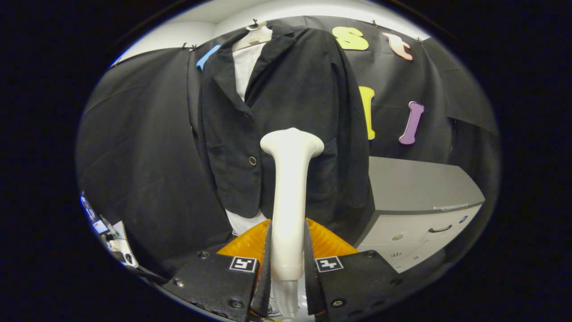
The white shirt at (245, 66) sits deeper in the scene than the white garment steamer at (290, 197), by 5.4 inches.
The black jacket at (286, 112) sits 10.8 inches from the camera.
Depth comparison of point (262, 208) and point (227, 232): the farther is point (227, 232).
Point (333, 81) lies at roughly 9.4 inches from the camera.
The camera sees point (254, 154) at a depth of 12.6 inches.
